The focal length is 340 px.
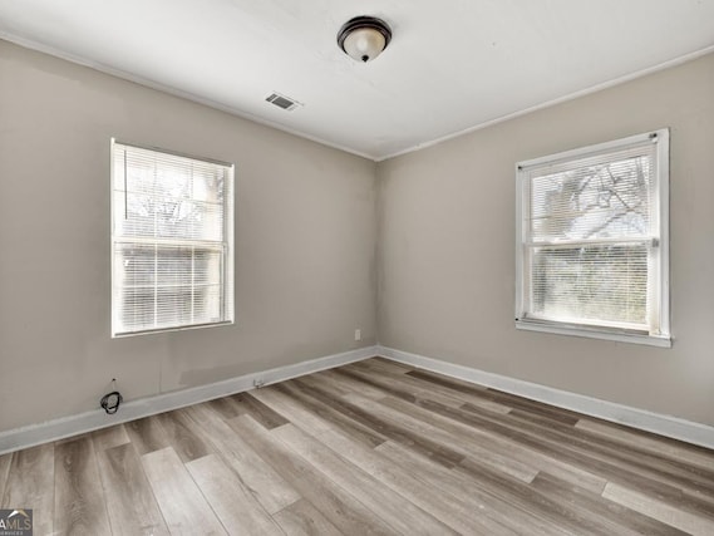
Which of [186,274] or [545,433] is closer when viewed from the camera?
[545,433]

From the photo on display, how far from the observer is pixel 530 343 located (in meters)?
3.06

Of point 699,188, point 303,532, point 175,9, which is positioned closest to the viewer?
point 303,532

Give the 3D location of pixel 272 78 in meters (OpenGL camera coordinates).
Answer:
(-0.64, 1.44, -2.59)

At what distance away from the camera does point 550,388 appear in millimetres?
2932

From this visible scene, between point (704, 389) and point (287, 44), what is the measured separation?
11.6ft

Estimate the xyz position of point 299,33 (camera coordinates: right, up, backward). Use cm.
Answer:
(-36, 144, -209)

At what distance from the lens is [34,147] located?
86.5 inches

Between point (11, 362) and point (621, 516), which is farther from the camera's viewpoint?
point (11, 362)

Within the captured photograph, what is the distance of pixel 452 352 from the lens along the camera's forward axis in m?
3.65

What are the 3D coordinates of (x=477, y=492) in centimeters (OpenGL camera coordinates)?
(63, -117, -179)

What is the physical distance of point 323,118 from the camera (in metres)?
3.30

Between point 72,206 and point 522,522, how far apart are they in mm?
3231

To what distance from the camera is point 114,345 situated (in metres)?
2.49

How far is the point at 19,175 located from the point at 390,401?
3115 mm

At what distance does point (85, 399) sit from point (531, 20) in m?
3.77

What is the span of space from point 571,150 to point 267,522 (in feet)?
10.8

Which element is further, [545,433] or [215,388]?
[215,388]

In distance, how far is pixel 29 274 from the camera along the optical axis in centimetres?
217

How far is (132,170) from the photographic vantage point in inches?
102

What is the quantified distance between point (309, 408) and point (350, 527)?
4.36ft

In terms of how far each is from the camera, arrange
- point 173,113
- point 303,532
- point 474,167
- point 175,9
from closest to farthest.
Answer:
1. point 303,532
2. point 175,9
3. point 173,113
4. point 474,167

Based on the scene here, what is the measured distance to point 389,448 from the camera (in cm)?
222
